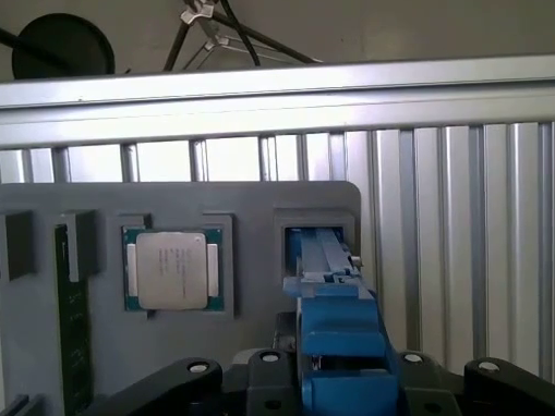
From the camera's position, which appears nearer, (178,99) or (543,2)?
(178,99)

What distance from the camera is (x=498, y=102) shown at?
24.5 cm

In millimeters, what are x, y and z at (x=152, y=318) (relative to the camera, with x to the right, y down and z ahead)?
(-70, 61, 243)

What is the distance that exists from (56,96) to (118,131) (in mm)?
40

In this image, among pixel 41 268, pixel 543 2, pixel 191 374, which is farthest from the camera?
pixel 543 2

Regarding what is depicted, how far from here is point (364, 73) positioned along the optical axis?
0.792 ft

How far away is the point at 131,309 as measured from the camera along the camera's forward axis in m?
0.241

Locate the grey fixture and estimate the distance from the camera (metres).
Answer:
(252, 258), 0.237 metres

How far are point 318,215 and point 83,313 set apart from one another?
14.1 centimetres

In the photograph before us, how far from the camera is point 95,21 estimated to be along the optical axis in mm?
1047

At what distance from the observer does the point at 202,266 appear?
0.763 ft

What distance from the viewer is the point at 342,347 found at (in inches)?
4.13

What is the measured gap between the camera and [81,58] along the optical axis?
99.1 centimetres

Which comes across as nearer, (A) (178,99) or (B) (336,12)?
(A) (178,99)

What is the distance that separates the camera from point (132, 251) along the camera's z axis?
0.769 ft

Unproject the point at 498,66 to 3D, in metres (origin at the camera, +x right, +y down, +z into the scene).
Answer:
(0.127, -0.081, 0.241)

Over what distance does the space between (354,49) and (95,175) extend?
0.934 meters
